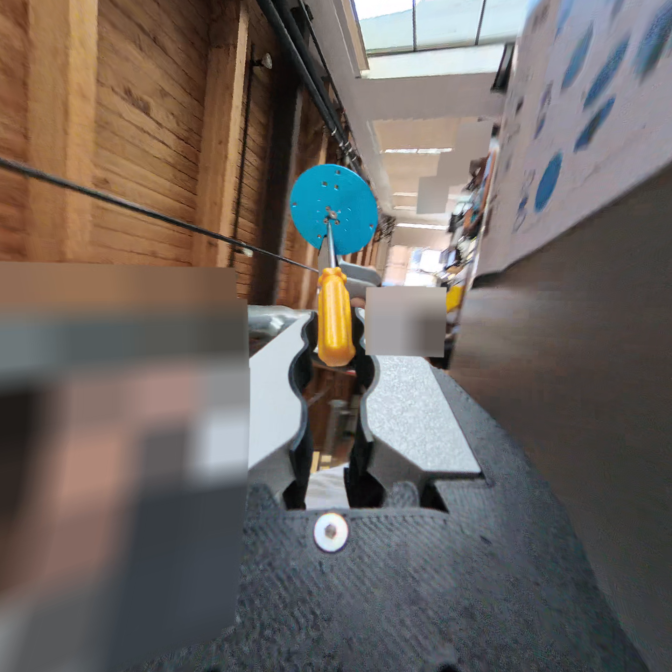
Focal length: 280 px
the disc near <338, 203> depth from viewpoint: 0.242 m
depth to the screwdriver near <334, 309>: 0.143 m
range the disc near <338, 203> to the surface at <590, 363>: 0.205 m
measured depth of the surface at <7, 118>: 1.465 m
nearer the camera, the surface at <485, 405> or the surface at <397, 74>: the surface at <485, 405>
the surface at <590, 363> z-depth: 0.123 m
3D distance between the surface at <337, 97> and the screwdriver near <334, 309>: 5.226 m
